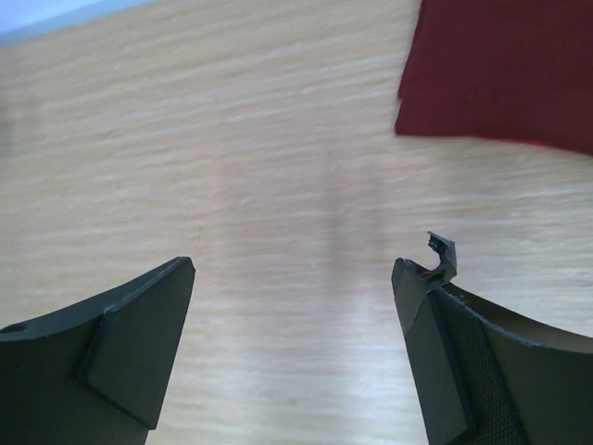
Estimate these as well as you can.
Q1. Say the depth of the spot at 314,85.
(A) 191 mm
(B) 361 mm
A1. B

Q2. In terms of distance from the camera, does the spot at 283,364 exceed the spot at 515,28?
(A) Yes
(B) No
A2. A

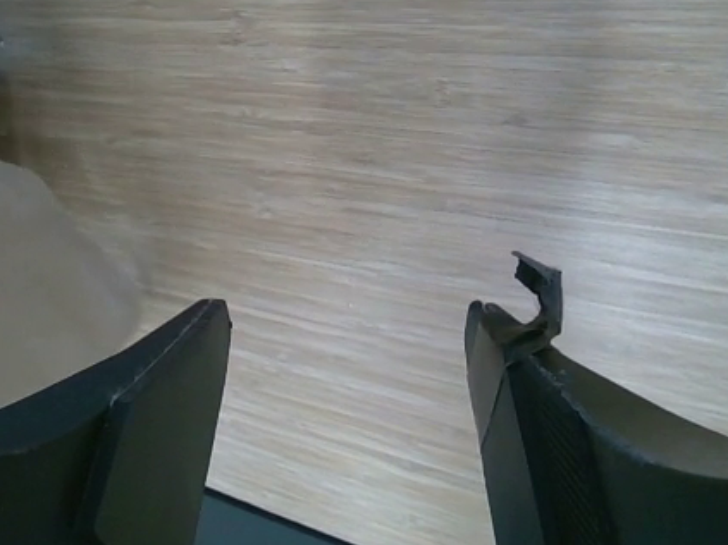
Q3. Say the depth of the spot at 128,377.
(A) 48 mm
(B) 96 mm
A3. B

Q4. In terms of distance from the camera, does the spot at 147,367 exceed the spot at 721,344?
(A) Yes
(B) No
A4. B

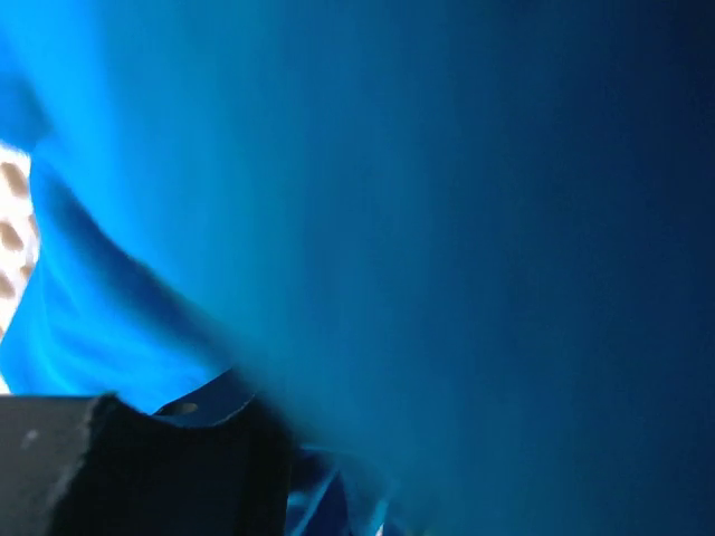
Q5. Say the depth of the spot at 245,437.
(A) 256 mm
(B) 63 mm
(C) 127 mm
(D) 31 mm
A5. B

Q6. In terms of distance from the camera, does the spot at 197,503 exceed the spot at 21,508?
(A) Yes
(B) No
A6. A

